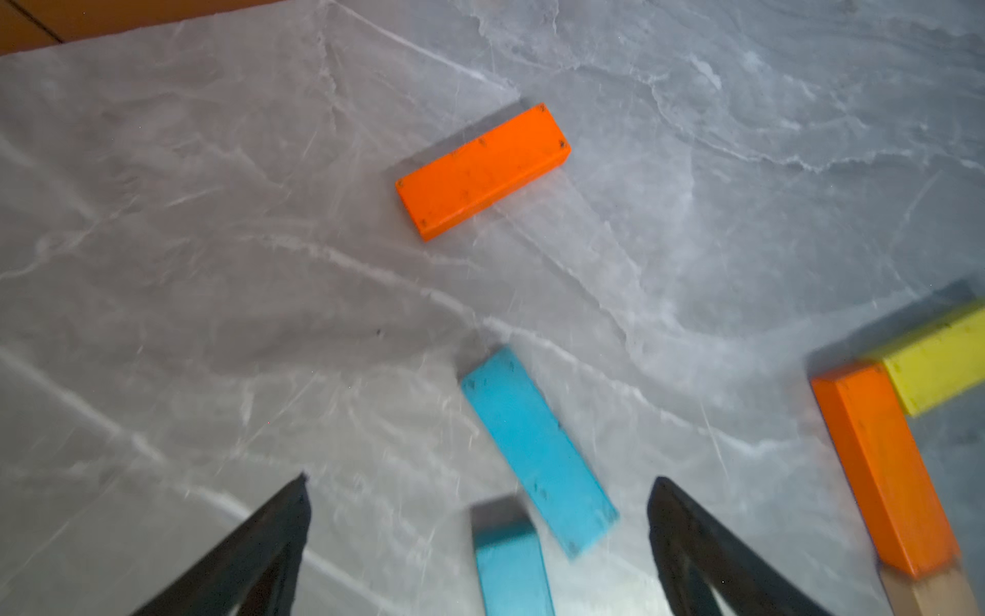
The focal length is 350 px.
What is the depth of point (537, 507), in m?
0.153
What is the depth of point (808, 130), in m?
0.206
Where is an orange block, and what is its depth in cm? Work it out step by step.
Location: (470, 178)
Edge pixels: (408, 213), (559, 129)
Size in pixels = sqrt((559 - 408)^2 + (213 - 129)^2) = 173 px
Actual size: about 8.8 cm
Distance from the camera = focal length * actual size / size in pixels = 350 * 8.8 / 173 = 17.8 cm
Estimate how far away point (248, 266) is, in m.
0.173
